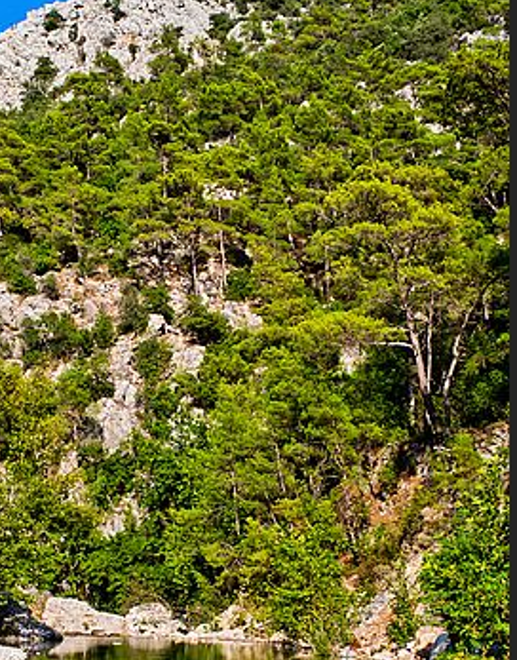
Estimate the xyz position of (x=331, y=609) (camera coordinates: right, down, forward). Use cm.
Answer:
(254, 964, 3388)

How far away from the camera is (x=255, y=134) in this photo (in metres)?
65.6

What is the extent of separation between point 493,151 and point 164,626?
23.8 meters

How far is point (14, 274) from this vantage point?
61.7 meters

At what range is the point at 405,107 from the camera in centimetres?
6029

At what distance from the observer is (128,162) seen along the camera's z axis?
66.5m

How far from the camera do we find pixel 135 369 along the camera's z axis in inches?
2187

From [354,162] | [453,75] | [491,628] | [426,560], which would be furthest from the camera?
[354,162]

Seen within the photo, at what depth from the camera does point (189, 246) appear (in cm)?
6199

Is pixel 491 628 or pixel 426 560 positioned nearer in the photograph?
pixel 491 628

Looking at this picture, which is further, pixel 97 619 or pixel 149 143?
pixel 149 143

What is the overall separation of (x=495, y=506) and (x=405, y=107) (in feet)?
146

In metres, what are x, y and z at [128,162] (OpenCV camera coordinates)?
(-8.66, -11.04, 66.49)

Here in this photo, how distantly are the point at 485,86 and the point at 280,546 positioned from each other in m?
19.0

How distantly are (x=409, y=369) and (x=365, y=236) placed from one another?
7.00m

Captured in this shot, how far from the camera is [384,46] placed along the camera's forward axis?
81.4 m

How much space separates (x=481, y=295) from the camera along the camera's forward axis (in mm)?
37784

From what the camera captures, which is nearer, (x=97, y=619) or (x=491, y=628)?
(x=491, y=628)

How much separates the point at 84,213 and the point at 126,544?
88.3ft

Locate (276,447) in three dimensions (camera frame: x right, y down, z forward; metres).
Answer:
(0.76, 4.96, 41.68)

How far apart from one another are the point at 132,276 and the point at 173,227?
4047 mm

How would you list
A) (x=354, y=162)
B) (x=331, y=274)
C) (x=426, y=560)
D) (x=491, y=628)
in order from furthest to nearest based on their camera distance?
(x=354, y=162) → (x=331, y=274) → (x=426, y=560) → (x=491, y=628)

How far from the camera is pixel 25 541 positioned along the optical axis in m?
34.5
